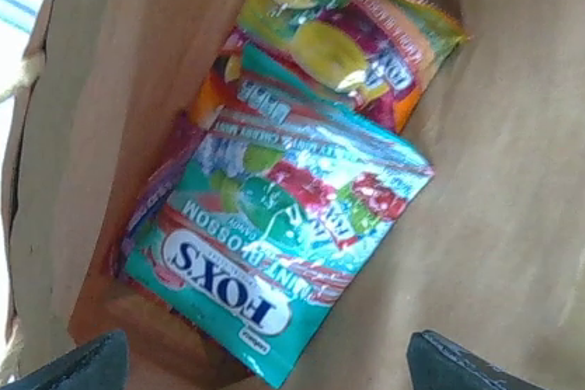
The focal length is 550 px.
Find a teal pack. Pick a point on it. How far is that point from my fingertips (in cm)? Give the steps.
Where the fingertips would meet: at (267, 345), depth ≈ 14.9 cm
Teal pack: at (279, 211), depth ≈ 34.5 cm
Forward = object depth - fingertip depth = 34.5 - 14.9 = 19.6 cm
Right of the fingertips ≈ 0.7 cm
Down from the fingertips ≈ -6.0 cm
Straight-line distance = sqrt(forward^2 + right^2 + down^2) = sqrt(19.6^2 + 0.7^2 + (-6.0)^2) = 20.5 cm
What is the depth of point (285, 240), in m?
0.348
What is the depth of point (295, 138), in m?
0.335
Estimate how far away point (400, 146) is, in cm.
32.4
